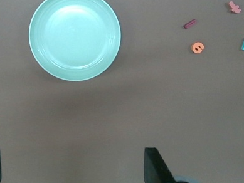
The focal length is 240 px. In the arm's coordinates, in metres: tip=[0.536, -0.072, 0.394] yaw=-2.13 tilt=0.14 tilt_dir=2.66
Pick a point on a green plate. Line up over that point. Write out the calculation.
Green plate: at (75, 35)
Going straight down, the gripper lands at: (81, 48)
Error right in the picture ~ -0.013 m
Error up in the picture ~ 0.030 m
Picture right, in the arm's axes = (cos(yaw), sin(yaw)) = (cos(-2.13), sin(-2.13)) = (-0.531, -0.848)
Picture up, in the arm's axes = (-sin(yaw), cos(yaw)) = (0.848, -0.531)
Move = error right * picture right + error up * picture up = -0.013 * (-0.531, -0.848) + 0.030 * (0.848, -0.531) = (0.032, -0.005) m
New position = tip + move = (0.536, -0.072) + (0.032, -0.005) = (0.568, -0.077) m
Distance to move = sqrt(0.032**2 + (-0.005)**2) = 0.032 m
Lined up before moving (within 0.02 m)? 0.032 >= 0.02, so no
